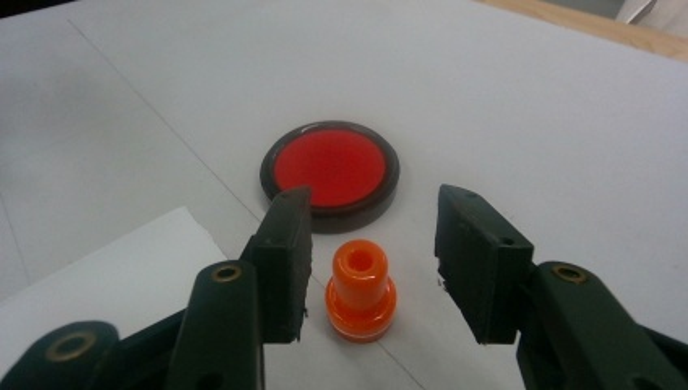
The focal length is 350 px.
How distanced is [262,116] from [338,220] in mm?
108

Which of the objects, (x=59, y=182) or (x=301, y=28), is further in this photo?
(x=301, y=28)

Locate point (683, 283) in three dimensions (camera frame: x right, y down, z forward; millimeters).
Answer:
(134, 34, 138)

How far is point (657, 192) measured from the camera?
0.169m

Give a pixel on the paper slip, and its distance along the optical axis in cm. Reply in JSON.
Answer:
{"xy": [122, 277], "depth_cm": 15.1}

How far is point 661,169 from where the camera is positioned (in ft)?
0.586

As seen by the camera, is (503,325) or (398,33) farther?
(398,33)

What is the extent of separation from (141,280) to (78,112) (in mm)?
157

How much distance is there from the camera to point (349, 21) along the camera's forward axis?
314 millimetres

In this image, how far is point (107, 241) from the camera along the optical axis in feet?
0.540

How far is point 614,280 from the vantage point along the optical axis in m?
0.140

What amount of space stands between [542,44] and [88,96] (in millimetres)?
340

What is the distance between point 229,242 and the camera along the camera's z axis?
0.529 ft

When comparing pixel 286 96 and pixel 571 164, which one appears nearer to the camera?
pixel 571 164

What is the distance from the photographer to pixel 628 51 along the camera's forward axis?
0.258 metres

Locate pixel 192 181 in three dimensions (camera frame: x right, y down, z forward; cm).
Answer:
(-8.1, -0.8, 18.9)

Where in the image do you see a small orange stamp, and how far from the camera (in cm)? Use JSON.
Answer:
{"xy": [361, 296], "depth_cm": 11.4}

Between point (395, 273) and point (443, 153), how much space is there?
0.081m

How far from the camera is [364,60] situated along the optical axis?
266 mm
